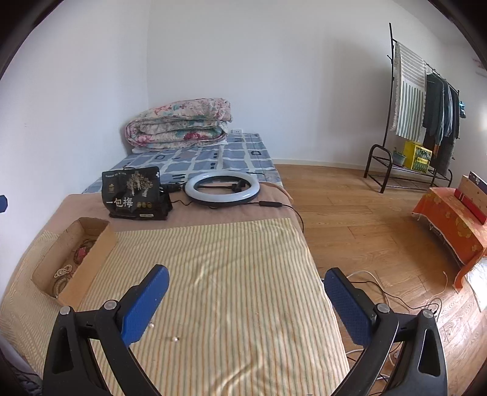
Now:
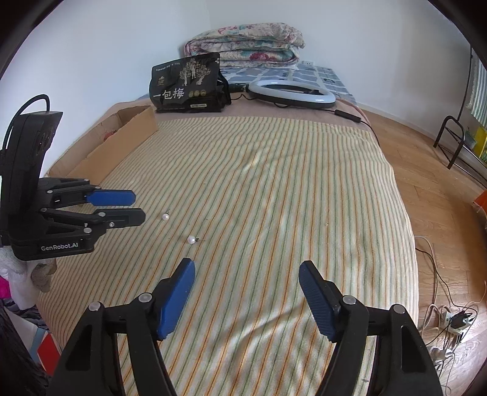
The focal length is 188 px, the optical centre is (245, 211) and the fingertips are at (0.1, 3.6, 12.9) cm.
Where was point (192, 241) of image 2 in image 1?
[175, 339]
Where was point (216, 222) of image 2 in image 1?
[187, 325]
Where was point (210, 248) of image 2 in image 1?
[188, 342]
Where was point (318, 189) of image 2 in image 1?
[248, 288]
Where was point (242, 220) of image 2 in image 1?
[202, 322]
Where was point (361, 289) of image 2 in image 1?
[287, 347]
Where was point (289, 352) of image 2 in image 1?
[253, 388]
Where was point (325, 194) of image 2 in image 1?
[253, 291]
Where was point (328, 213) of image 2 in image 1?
[257, 305]
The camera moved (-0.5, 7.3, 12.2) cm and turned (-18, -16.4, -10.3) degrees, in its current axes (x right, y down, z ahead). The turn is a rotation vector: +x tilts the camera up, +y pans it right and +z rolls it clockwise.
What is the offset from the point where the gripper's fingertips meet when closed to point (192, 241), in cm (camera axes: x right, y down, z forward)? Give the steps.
Match in image 1: (175, 339)
Lens distortion: too large to triangulate
Estimated depth ≈ 19.0 cm
Right of the camera ≈ -5.5 cm
Down from the camera ≈ 3.1 cm
Offset = (right, down, depth) − fingertips = (-5.5, 3.1, 19.0) − (0.1, 3.6, 12.9) = (-5.6, -0.5, 6.1) cm
Would the fingertips close on that exact spot? no
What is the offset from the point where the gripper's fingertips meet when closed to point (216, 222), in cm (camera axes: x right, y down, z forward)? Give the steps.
Match in image 1: (187, 325)
Lens distortion: too large to triangulate
Estimated depth ≈ 20.7 cm
Right of the camera = (x − centre x) × depth / focal length = (216 − 245) × 20.7 / 188 = -3.2 cm
Down from the camera = (y − centre y) × depth / focal length = (222 − 211) × 20.7 / 188 = 1.2 cm
Offset = (right, down, depth) − fingertips = (-3.2, 1.2, 20.7) − (0.1, 3.6, 12.9) = (-3.3, -2.4, 7.8) cm
Would the fingertips close on that exact spot? no
